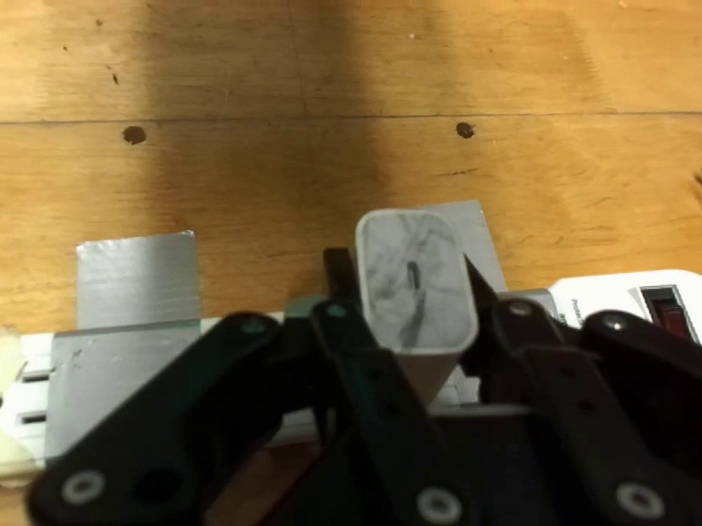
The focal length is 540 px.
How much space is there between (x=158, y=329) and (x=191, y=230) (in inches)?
2.38

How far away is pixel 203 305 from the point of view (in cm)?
21.2

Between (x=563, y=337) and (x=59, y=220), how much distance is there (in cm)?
19.3

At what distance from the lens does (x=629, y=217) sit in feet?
0.897

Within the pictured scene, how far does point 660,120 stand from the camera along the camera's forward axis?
305mm

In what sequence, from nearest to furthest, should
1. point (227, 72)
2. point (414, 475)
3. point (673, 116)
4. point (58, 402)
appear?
point (414, 475), point (58, 402), point (227, 72), point (673, 116)

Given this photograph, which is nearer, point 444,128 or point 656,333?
point 656,333

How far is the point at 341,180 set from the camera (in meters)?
0.251

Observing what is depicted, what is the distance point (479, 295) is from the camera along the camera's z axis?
145 millimetres

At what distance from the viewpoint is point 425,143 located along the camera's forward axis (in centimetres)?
27.0

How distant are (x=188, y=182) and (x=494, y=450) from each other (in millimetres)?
187

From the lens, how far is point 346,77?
10.93 inches

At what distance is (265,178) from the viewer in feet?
0.797

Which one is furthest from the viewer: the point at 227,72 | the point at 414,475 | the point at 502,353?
the point at 227,72

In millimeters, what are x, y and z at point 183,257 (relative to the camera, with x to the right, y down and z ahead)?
(-70, -2, 218)

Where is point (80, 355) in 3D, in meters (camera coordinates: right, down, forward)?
(-0.087, 0.030, 0.167)

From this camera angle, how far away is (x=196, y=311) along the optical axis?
0.210 meters

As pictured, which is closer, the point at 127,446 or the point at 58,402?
the point at 127,446

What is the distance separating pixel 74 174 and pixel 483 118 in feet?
0.655

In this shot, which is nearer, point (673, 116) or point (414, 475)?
point (414, 475)

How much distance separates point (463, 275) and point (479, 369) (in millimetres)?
24

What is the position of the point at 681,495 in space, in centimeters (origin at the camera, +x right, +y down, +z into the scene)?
(4.3, 3.0, 7.3)

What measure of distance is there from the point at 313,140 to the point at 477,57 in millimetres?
112
